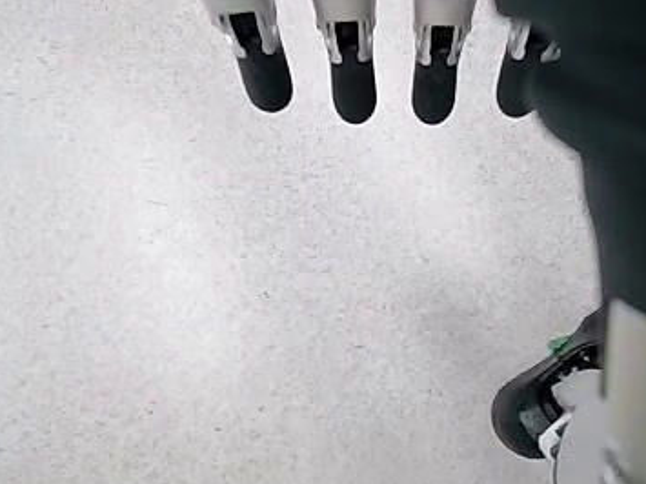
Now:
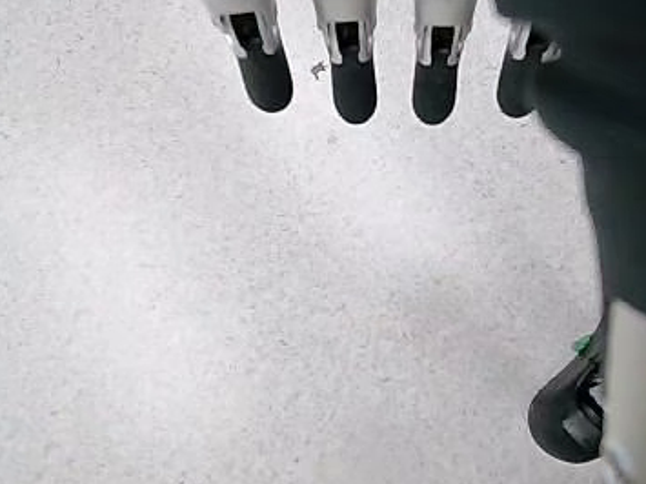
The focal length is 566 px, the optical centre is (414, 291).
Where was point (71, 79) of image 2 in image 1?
[112, 12]
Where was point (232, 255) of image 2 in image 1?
[233, 203]
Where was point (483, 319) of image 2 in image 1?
[464, 302]
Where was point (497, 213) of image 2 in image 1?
[497, 200]
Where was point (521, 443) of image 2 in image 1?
[480, 430]
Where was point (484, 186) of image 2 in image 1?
[489, 171]
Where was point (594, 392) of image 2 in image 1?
[555, 388]
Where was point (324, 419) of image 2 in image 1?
[294, 374]
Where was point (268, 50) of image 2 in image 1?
on the gripper
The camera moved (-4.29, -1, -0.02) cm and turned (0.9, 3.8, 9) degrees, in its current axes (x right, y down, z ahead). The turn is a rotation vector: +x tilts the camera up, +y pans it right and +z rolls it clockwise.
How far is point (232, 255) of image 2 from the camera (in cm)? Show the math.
Match in image 1: (233, 203)
Lens distortion: small
Corrected for the turn = (233, 203) rotated by (-0.9, -3.8, -9) degrees = (180, 243)
Shift in x = 180 - 232 = -52 px
Pixels from centre = 180 - 414 = -234 px
Depth = (focal length × move right - pixels from centre × move ahead) / shift = (566 × (-4.29) - (-234) × (-0.02)) / (-52) = (-2428.14 - 4.68) / (-52) = -2432.82 / (-52) = 46.8 cm
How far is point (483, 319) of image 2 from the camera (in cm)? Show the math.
Match in image 1: (464, 302)
Lens distortion: small
Corrected for the turn = (464, 302) rotated by (-0.9, -3.8, -9) degrees = (428, 306)
Shift in x = 428 - 483 = -55 px
Pixels from centre = 428 - 414 = 14 px
Depth = (focal length × move right - pixels from centre × move ahead) / shift = (566 × (-4.29) - 14 × (-0.02)) / (-55) = (-2428.14 - (-0.28)) / (-55) = -2427.86 / (-55) = 44.1 cm
